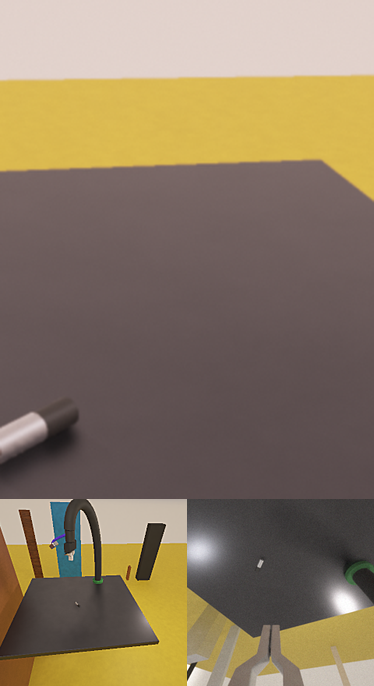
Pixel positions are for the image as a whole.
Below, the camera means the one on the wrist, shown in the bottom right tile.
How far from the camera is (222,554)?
35.5 cm

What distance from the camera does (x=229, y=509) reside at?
28.0cm

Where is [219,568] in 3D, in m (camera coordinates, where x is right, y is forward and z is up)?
(-0.215, 0.387, 0.087)

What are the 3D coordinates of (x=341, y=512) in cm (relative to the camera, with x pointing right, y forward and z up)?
(16.2, 28.0, 21.0)

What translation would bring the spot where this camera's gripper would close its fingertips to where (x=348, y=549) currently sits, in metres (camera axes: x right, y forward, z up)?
(0.227, 0.227, 0.177)

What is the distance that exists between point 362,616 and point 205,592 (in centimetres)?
243.6

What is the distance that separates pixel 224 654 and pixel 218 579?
5.944ft

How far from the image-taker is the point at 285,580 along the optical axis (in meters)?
0.417

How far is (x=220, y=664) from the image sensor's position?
5.380 ft

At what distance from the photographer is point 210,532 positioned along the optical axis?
315 mm

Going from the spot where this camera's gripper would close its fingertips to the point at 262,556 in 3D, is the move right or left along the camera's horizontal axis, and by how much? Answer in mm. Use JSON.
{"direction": "left", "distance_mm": 52}

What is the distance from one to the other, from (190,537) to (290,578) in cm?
33.4

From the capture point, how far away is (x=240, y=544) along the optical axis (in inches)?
13.14

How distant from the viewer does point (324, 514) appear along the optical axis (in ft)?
0.929

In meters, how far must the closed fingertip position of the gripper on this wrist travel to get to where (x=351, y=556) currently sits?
0.379

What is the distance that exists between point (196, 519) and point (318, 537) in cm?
34.3

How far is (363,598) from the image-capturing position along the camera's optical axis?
0.474m

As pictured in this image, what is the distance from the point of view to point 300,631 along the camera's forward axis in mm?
2324

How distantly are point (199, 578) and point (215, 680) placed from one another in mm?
1739

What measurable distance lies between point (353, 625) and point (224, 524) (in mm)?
2609

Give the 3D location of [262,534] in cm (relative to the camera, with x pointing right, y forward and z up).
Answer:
(-5.1, 31.6, 17.0)
